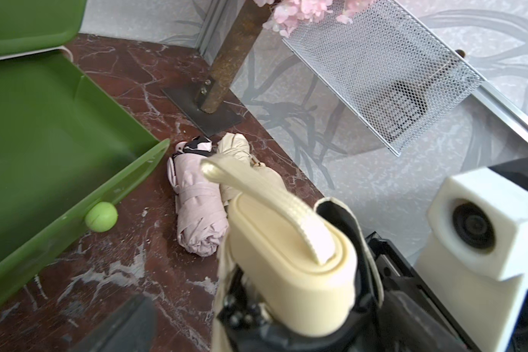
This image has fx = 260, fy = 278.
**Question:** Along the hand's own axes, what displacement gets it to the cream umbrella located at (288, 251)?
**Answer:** 0.6 cm right, 3.1 cm up, 0.5 cm back.

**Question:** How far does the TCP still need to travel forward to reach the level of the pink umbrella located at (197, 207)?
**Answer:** About 22.4 cm.

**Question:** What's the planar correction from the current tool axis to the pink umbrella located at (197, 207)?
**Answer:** 9.4 cm left, 12.3 cm down.

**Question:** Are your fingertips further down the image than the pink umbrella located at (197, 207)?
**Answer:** Yes.

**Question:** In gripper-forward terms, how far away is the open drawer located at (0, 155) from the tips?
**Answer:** About 14.9 cm.

